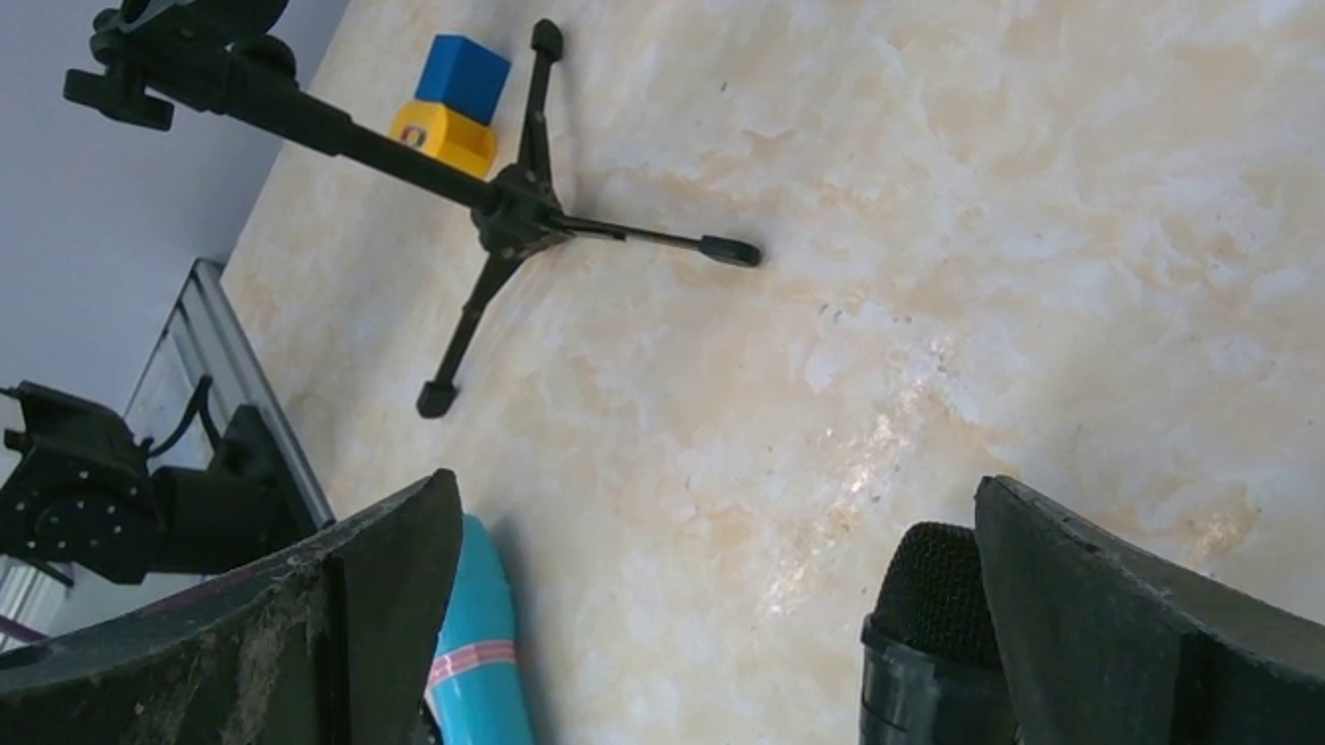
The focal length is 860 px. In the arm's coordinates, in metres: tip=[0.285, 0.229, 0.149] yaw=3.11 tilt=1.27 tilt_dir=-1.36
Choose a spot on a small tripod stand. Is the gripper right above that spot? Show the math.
Small tripod stand: pixel (182, 44)
Spot straight below the gripper: (945, 549)
Gap right in the picture ≈ -0.173 m
Gap up in the picture ≈ 0.151 m
Picture right, in the arm's axes = (cos(yaw), sin(yaw)) = (cos(3.11), sin(3.11)) = (-1.000, 0.032)
Picture up, in the arm's axes = (-sin(yaw), cos(yaw)) = (-0.032, -1.000)
Move = gap right * picture right + gap up * picture up = -0.173 * (-1.000, 0.032) + 0.151 * (-0.032, -1.000) = (0.168, -0.157) m
Goal = tip + move = (0.285, 0.229) + (0.168, -0.157) = (0.453, 0.072) m
Length of the move = sqrt(0.168^2 + (-0.157)^2) = 0.230 m
Lined up (within 0.02 m)? 0.230 >= 0.02, so no
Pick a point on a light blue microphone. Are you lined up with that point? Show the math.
Light blue microphone: pixel (475, 692)
Spot straight below the gripper: (945, 549)
Gap right in the picture ≈ -0.210 m
Gap up in the picture ≈ -0.040 m
Picture right, in the arm's axes = (cos(yaw), sin(yaw)) = (cos(3.11), sin(3.11)) = (-1.000, 0.032)
Picture up, in the arm's axes = (-sin(yaw), cos(yaw)) = (-0.032, -1.000)
Move = gap right * picture right + gap up * picture up = -0.210 * (-1.000, 0.032) + (-0.040) * (-0.032, -1.000) = (0.211, 0.033) m
Goal = tip + move = (0.285, 0.229) + (0.211, 0.033) = (0.496, 0.262) m
Length of the move = sqrt(0.211^2 + 0.033^2) = 0.214 m
Lined up (within 0.02 m)? 0.214 >= 0.02, so no
